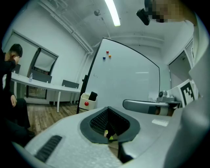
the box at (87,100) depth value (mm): 341
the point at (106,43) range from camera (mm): 523
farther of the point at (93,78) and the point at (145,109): point at (93,78)
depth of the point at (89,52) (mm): 2317
